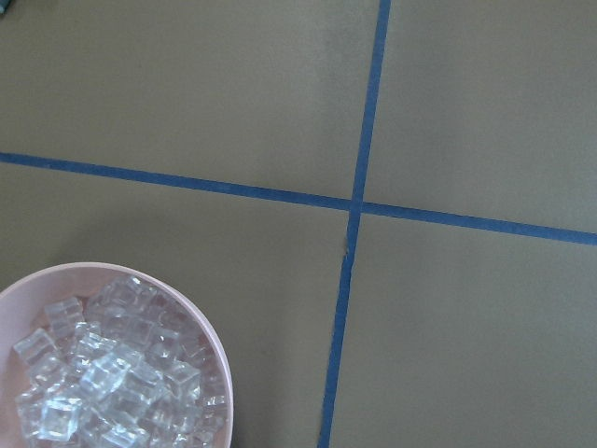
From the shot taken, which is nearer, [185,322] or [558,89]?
[185,322]

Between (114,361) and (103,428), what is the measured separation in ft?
0.167

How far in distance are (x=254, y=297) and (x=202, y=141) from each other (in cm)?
15.1

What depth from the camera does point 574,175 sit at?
379 mm

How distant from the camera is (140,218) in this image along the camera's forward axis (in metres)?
0.397

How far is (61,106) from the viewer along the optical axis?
0.410 m

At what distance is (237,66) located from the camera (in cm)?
40.4

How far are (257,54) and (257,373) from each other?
291 millimetres

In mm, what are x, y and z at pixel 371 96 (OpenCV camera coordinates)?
(66, -115, 394)

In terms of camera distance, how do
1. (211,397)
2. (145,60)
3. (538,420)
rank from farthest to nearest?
(145,60), (538,420), (211,397)

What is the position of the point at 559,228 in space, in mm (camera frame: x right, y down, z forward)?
(227, 5, 376)

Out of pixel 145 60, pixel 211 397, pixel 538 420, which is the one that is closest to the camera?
pixel 211 397

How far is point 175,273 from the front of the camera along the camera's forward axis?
39.1 centimetres

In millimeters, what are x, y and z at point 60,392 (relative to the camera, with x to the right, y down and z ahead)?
(-184, 131, 331)

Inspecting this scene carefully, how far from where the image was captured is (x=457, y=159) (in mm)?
385

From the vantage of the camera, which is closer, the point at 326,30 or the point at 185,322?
the point at 185,322

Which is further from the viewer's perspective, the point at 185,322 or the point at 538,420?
the point at 538,420

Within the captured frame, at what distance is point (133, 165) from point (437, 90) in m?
0.287

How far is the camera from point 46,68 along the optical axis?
1.359ft

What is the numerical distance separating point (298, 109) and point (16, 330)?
29.6cm

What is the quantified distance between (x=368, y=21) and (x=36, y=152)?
1.102ft

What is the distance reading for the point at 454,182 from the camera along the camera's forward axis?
1.259 feet

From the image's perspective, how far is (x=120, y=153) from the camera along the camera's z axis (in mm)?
403
